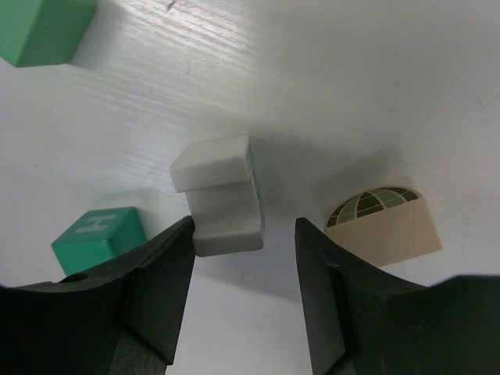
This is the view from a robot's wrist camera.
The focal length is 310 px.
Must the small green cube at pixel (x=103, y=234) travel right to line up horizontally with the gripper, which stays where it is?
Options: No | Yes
Yes
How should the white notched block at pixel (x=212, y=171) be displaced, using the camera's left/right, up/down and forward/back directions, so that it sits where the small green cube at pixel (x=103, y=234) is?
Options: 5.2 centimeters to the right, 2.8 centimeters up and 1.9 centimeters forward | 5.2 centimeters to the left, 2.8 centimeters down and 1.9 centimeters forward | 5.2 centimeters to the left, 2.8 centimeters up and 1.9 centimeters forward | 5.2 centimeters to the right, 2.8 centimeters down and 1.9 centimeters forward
5.2 centimeters to the left, 2.8 centimeters down and 1.9 centimeters forward
